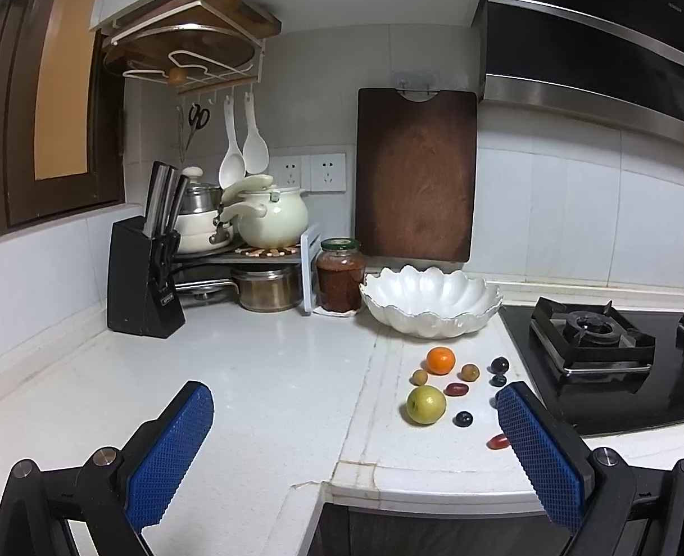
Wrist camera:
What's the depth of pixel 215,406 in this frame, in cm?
42.9 centimetres
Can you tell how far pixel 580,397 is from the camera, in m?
0.390 metres
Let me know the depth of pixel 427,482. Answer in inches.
11.9 inches
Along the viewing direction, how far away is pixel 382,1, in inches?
21.2 inches
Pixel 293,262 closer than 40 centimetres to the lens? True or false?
false
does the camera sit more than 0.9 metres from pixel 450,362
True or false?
false
